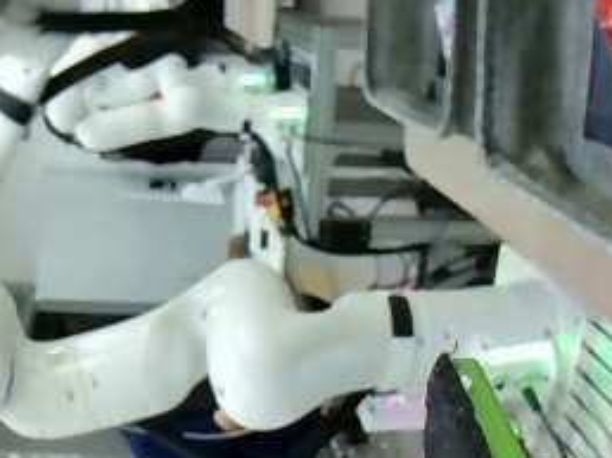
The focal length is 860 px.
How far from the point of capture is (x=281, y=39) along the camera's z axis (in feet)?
8.281

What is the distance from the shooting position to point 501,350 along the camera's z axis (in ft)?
3.133

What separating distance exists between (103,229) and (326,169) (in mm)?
3264

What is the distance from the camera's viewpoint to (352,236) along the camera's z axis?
258.6 cm

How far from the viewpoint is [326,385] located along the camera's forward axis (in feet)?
3.016

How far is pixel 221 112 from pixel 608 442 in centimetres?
177.7

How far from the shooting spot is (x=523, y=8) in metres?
0.634

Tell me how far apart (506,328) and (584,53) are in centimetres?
41.6

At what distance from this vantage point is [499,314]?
0.976 m

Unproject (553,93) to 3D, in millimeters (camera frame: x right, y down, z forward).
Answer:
(194, -101, 651)

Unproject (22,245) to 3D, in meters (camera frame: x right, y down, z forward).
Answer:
(-1.807, 0.120, 5.365)

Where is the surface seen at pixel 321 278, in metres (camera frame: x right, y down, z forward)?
(0.049, 0.150, 2.617)

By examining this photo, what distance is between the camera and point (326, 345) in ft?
3.001

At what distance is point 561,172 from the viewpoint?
2.119 ft

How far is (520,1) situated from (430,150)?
15.39 inches

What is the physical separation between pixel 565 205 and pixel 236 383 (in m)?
0.453

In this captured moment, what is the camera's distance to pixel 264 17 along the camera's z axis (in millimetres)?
2356
